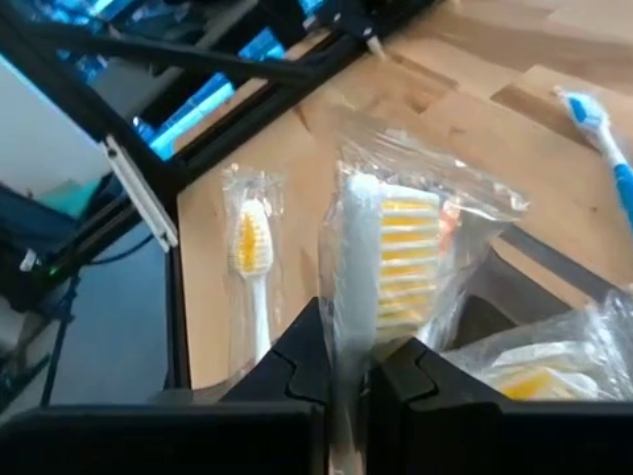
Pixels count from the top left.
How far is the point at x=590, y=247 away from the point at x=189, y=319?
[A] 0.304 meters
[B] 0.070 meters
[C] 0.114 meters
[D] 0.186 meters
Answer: A
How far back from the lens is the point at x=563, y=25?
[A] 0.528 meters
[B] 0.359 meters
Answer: B
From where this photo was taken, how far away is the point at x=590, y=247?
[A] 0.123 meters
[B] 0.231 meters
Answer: B
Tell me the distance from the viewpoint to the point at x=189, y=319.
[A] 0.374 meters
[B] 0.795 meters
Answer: A
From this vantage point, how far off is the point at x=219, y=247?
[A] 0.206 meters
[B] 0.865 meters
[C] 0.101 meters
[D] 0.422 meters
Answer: D
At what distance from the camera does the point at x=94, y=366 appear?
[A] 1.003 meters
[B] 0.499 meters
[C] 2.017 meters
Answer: C
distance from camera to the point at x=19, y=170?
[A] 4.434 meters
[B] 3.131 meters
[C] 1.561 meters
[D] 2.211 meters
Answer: B
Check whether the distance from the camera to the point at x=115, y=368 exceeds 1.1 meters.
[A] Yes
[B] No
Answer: A
